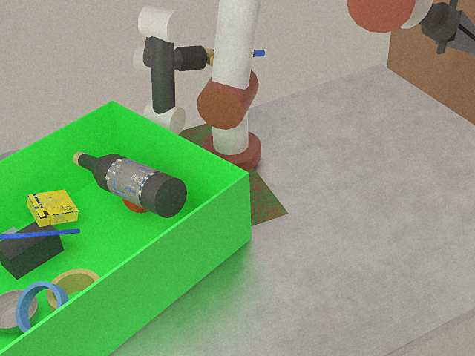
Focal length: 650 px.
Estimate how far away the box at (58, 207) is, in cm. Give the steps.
Real span ≈ 8.4 cm
Edges: (30, 211), (74, 205)
Span in pixels = sqrt((74 - 30)^2 + (211 - 205)^2) = 44 px
Depth = focal length * real span / span in pixels = 650 * 8.4 / 44 = 124.1 cm
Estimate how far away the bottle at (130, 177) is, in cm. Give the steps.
Real span ≈ 7.1 cm
Edges: (121, 197), (137, 162)
Span in pixels = sqrt((137 - 121)^2 + (197 - 162)^2) = 38 px
Depth = focal length * real span / span in pixels = 650 * 7.1 / 38 = 121.4 cm
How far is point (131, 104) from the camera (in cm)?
343.6
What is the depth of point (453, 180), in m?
1.441
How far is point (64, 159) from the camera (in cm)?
139.0
